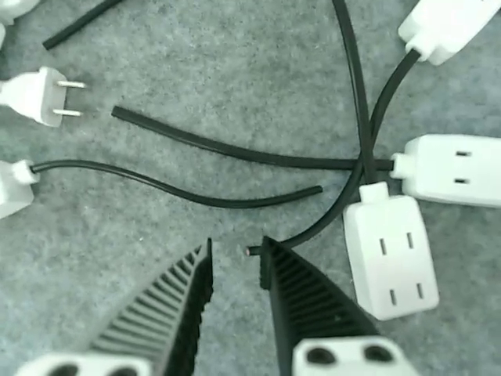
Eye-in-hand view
measured distance the outlet socket @ (390,251) to the white two-prong plug @ (34,96):
16.5 centimetres
max dimension of the outlet socket @ (390,251):
5.6 centimetres
